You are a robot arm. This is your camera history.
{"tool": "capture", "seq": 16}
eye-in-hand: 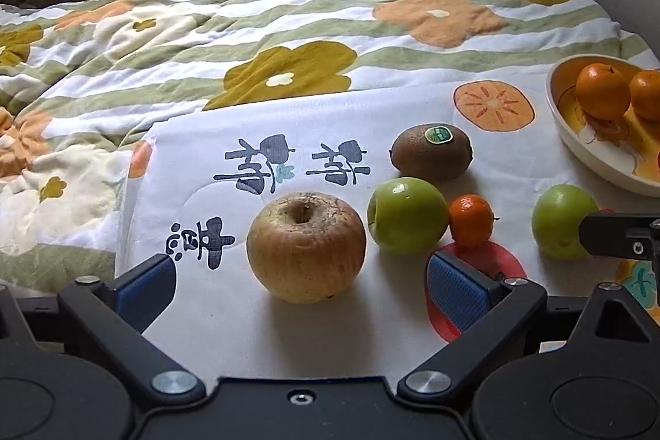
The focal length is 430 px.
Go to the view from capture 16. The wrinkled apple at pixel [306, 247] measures 7.1 cm across.
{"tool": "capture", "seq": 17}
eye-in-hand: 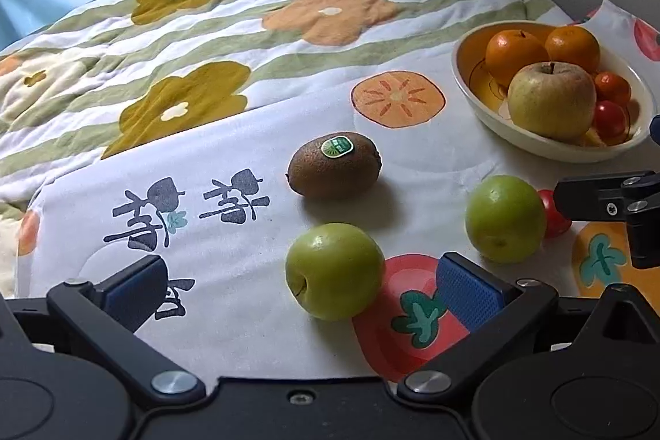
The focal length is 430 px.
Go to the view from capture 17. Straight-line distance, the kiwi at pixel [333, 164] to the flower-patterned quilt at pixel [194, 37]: 71.5 cm.
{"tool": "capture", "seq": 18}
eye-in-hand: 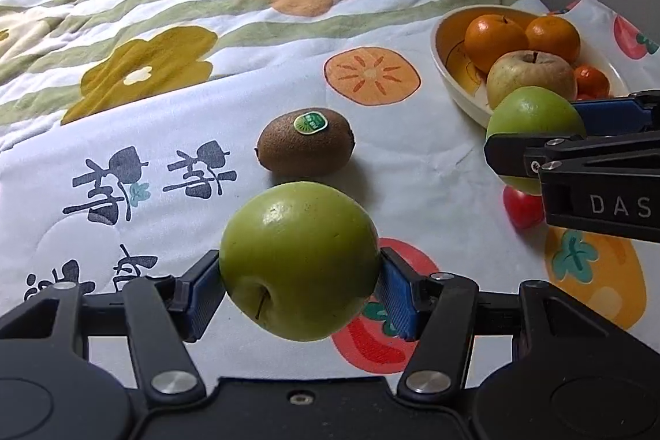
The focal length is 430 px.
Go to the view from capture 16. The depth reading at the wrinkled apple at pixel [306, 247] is 23.8 cm.
